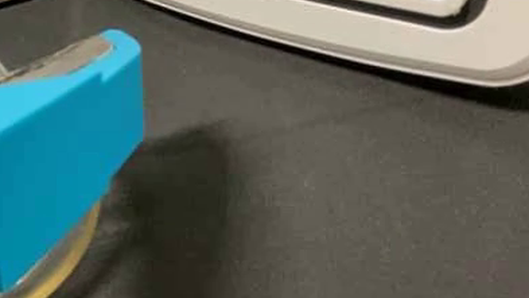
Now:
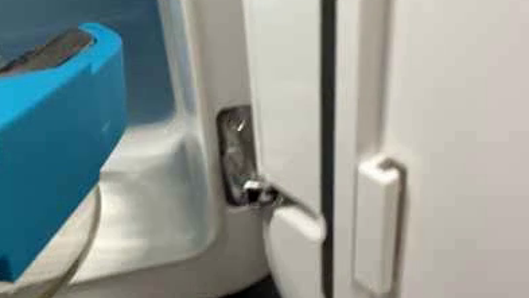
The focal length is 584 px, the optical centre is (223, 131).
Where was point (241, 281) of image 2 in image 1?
out of view
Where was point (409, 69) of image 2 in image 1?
out of view
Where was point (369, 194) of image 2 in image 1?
out of view
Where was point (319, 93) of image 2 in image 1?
out of view
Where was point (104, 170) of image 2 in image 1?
out of view
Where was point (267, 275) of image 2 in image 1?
out of view
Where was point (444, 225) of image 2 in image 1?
out of view
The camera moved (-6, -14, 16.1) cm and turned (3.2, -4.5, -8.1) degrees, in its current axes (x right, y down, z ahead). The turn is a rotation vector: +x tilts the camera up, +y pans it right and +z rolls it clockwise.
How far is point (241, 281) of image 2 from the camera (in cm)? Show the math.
In image 1: out of view, so can't triangulate
Depth by eye ≈ 19.9 cm
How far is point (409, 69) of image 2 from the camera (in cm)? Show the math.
In image 1: out of view, so can't triangulate
Depth by eye ≈ 10.9 cm
